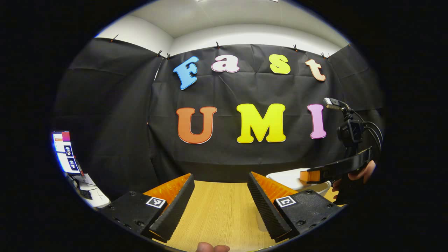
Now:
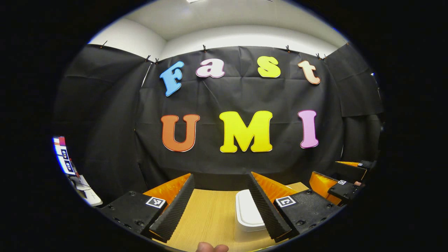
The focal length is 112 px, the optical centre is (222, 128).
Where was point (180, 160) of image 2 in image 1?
[196, 152]
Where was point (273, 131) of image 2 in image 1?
[286, 122]
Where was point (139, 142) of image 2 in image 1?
[152, 137]
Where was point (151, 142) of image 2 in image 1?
[166, 136]
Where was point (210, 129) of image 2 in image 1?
[227, 121]
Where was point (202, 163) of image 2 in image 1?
[220, 154]
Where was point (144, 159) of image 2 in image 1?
[158, 153]
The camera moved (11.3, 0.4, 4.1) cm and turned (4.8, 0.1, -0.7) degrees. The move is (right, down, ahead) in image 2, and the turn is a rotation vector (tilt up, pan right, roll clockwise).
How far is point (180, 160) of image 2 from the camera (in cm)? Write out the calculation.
Match in image 1: (196, 152)
Lens distortion: too large to triangulate
Depth ≈ 69.4 cm
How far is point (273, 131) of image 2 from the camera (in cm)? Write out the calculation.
Match in image 1: (286, 122)
Lens distortion: too large to triangulate
Depth ≈ 65.3 cm
